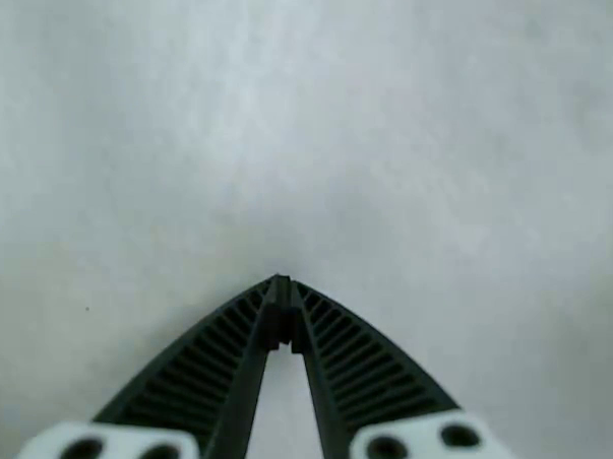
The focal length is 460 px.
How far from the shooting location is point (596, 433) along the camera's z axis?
0.422 ft

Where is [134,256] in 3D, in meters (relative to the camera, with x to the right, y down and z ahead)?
(-0.051, 0.008, 0.138)

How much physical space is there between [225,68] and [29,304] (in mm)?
92

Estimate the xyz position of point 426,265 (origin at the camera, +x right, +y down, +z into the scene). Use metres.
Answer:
(0.035, 0.011, 0.133)

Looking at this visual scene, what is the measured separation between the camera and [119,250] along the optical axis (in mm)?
138

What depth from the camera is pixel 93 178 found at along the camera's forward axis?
140 millimetres

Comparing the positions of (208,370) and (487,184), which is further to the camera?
(487,184)

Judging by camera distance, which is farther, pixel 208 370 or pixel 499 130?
pixel 499 130

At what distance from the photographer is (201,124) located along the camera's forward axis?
13.9 centimetres

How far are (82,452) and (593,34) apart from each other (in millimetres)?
164

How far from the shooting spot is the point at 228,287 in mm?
136

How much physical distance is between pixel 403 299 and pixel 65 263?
0.101 metres

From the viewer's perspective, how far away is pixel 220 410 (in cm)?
8.6

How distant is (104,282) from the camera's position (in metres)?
0.138

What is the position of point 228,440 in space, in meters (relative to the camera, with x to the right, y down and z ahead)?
(-0.014, 0.039, 0.086)

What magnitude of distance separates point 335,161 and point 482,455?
0.088 m

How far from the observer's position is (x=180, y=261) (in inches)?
5.39

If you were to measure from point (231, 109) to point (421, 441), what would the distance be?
0.343 ft

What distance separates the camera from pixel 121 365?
13.6 cm

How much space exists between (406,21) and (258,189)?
67 mm
